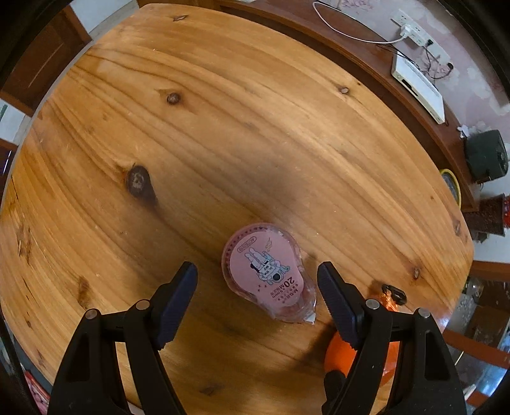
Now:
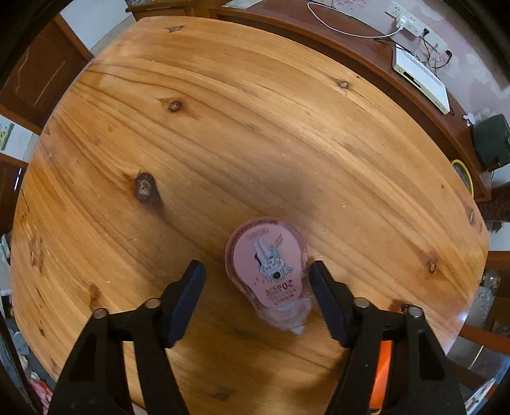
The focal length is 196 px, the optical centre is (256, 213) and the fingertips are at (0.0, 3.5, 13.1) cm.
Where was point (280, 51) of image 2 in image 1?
[282, 50]
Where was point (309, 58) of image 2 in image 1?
[310, 59]
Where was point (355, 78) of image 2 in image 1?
[356, 84]
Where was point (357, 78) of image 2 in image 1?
[357, 84]
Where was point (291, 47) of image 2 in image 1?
[293, 46]
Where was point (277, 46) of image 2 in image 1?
[280, 44]
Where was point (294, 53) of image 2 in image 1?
[296, 53]
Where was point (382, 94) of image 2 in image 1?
[381, 103]
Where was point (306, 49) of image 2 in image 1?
[307, 49]
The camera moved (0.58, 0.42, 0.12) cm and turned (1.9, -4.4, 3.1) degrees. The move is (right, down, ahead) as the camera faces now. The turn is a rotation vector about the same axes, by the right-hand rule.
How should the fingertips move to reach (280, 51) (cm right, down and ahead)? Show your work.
Match in image 1: (282, 50)
Lens distortion: too large to triangulate
Depth ≈ 13.6 cm
Right of the camera ≈ 2.2 cm
Down from the camera ≈ -15.1 cm
From the fingertips = (right, down, depth) - fingertips = (2.2, -15.1, 13.6) - (0.0, 3.5, 13.1) = (2.2, -18.6, 0.5) cm
Would closing now pinch that exact spot? no
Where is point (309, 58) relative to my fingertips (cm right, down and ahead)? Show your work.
Match in image 1: (310, 59)
Lens distortion: too large to triangulate
Depth ≈ 13.6 cm
Right of the camera ≈ 5.0 cm
Down from the camera ≈ -14.6 cm
From the fingertips = (right, down, depth) - fingertips = (5.0, -14.6, 13.6) - (0.0, 3.5, 13.1) = (5.0, -18.1, 0.5) cm
Would closing now pinch that exact spot? no
